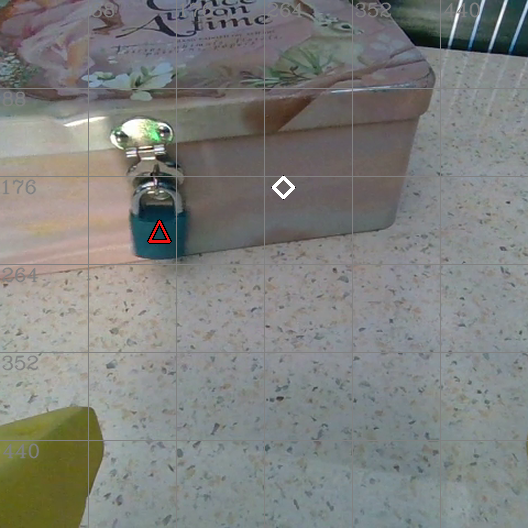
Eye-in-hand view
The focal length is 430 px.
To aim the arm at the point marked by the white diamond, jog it 1.3 cm to the left and 1.7 cm up.
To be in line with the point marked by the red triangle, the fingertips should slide 6.7 cm to the left.
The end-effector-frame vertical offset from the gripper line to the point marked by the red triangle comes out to 0.3 cm up.
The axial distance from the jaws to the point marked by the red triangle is 10.8 cm.
